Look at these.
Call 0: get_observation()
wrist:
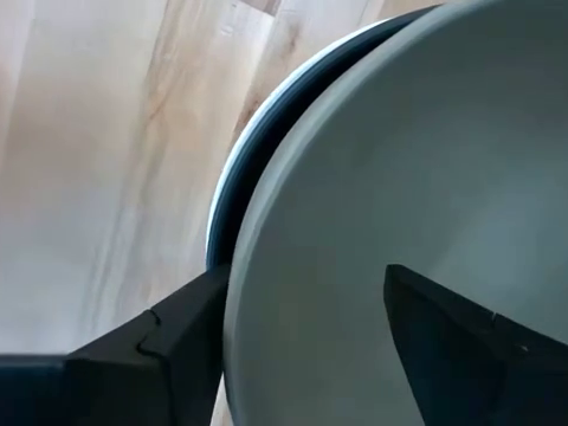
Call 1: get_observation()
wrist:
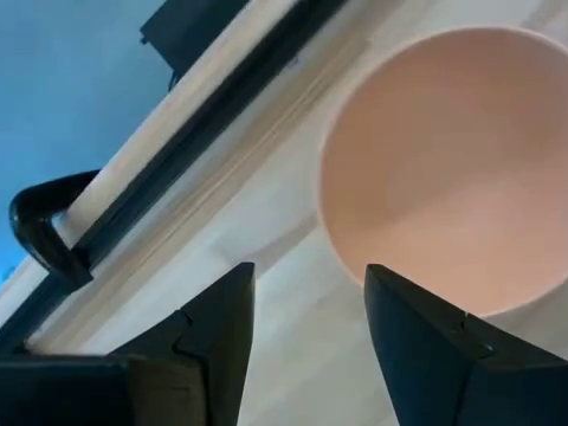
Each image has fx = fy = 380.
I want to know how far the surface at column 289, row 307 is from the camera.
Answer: about 0.299 meters
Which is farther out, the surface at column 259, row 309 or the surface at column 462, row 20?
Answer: the surface at column 259, row 309
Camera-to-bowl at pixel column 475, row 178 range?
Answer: about 0.245 meters
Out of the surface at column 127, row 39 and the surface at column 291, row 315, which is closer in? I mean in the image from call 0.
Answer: the surface at column 291, row 315
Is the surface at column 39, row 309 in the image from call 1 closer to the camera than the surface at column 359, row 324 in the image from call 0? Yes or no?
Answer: no
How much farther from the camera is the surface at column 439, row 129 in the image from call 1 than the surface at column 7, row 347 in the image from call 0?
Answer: 0.044 meters
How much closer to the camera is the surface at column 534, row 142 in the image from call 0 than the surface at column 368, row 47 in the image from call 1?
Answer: 0.133 meters
